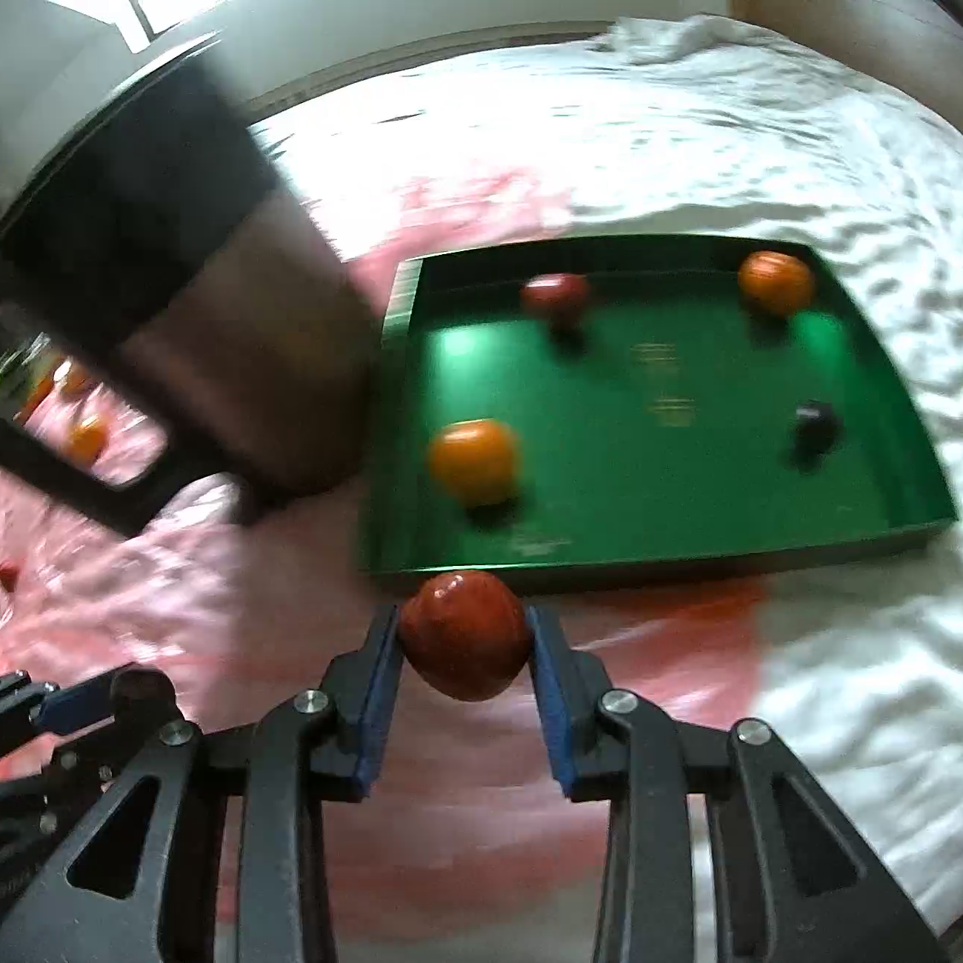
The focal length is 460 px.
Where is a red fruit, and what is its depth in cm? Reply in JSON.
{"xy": [464, 643], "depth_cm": 10.0}
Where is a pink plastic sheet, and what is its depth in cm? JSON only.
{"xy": [129, 593], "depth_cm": 22.8}
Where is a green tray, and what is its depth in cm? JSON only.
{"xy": [403, 312], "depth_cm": 25.6}
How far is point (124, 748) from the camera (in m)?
0.100
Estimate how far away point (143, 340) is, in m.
0.135
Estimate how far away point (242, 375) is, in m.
0.175
